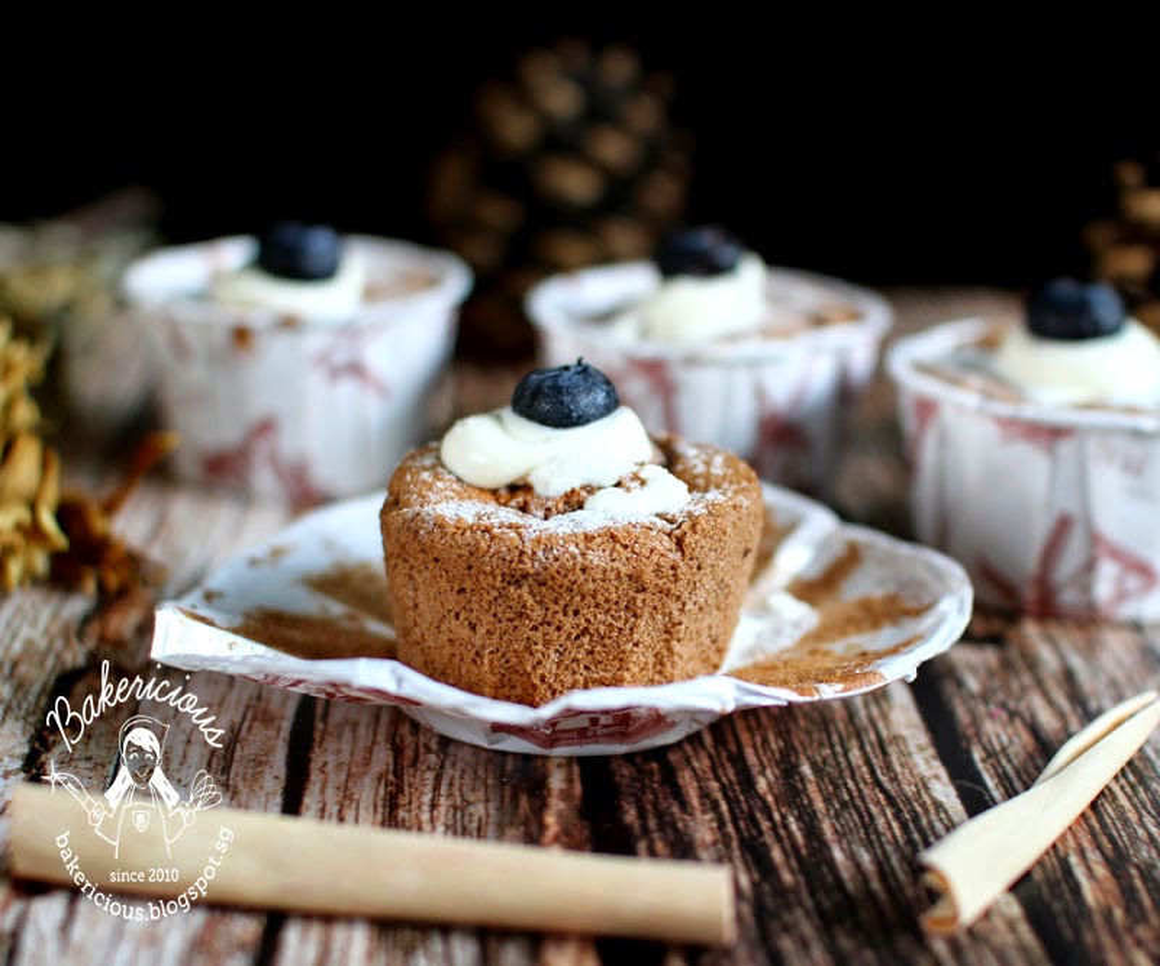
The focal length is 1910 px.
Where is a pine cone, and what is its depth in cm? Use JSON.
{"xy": [556, 180], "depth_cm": 46.1}
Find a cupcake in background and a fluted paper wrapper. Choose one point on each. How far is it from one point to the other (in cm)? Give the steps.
Cupcake in background: pixel (724, 348), depth: about 37.9 cm
Fluted paper wrapper: pixel (767, 656), depth: about 30.4 cm
Gap in the image plane: about 5.4 cm
Depth gap = 37.9 - 30.4 = 7.5 cm
Total distance = sqrt(gap in the image plane^2 + depth gap^2) = sqrt(5.4^2 + 7.5^2) = 9.2 cm
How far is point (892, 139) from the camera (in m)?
0.544
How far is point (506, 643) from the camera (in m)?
0.281
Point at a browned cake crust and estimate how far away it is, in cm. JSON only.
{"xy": [566, 579], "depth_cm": 27.5}
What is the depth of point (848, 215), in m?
0.563
